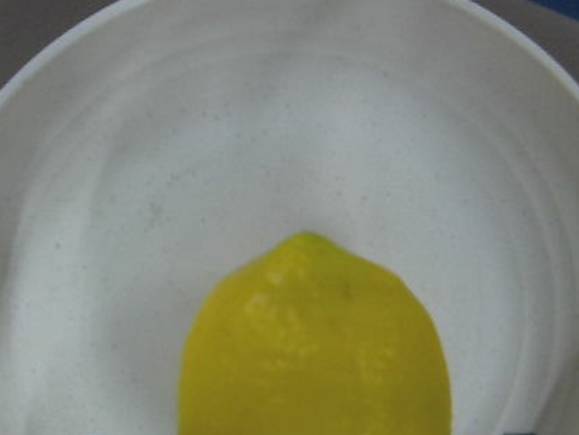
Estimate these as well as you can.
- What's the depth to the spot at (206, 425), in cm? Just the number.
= 14.1
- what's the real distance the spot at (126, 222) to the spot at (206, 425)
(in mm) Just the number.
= 66
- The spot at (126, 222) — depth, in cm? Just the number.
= 18.2
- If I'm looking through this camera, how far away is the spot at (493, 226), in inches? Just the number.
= 7.7
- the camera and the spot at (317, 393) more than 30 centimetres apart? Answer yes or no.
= No.
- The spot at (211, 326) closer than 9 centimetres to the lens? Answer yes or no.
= No.
